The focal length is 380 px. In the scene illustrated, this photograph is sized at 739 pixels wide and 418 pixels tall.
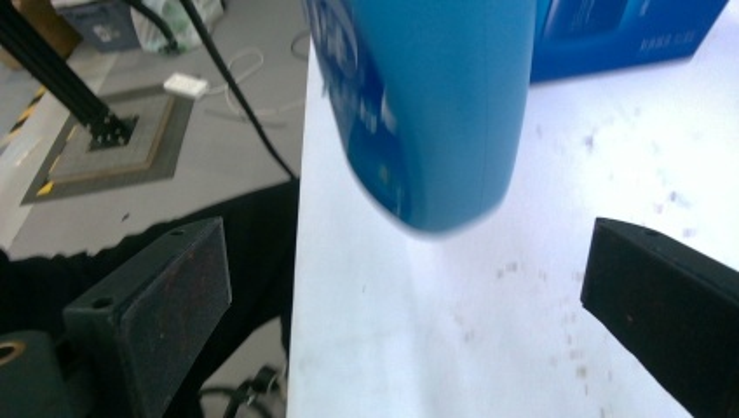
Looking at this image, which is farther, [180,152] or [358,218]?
[180,152]

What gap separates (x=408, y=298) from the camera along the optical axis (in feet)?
0.89

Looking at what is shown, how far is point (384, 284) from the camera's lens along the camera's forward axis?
0.924ft

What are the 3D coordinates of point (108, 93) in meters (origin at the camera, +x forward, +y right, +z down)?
(1.886, -1.305, -0.578)

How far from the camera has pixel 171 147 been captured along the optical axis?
1552 millimetres

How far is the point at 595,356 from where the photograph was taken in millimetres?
231

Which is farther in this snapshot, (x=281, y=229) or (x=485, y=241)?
(x=281, y=229)

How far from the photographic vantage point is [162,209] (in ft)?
4.44

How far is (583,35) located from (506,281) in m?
0.23

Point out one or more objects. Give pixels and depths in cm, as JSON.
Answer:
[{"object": "blue bottle", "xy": [427, 105], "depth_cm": 7.1}]

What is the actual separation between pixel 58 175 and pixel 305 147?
1725 mm

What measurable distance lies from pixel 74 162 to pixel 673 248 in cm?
202.9

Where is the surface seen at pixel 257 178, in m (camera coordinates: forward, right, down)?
(1.371, -0.405, -0.108)

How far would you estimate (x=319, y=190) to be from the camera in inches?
13.60

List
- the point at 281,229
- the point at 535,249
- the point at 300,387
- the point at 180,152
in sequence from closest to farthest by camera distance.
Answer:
the point at 300,387 → the point at 535,249 → the point at 281,229 → the point at 180,152

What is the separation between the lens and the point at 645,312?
75 millimetres

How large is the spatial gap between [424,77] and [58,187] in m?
1.94

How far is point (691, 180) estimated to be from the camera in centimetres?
28.9
